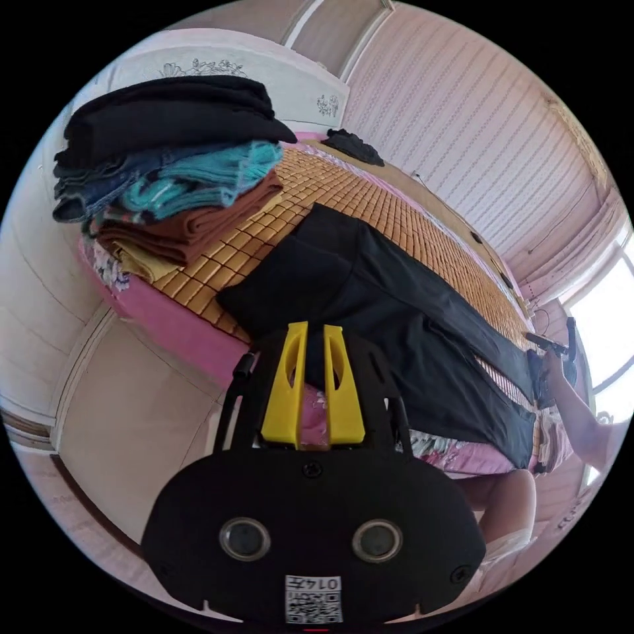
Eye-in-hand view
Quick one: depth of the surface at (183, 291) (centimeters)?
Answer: 21.0 centimeters
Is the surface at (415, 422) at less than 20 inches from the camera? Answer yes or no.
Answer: yes
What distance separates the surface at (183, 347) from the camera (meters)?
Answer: 0.215 meters
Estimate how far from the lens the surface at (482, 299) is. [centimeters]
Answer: 55.9 centimeters
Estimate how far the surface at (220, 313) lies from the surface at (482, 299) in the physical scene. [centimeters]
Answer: 83.7 centimeters
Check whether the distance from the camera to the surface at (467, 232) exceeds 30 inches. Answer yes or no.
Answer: yes
